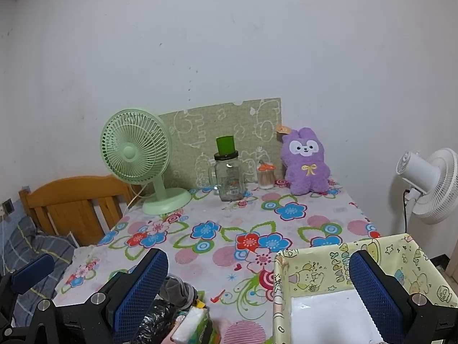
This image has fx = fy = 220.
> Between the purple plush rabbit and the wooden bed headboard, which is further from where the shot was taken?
wooden bed headboard
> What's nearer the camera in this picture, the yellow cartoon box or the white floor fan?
yellow cartoon box
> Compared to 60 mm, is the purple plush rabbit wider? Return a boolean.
true
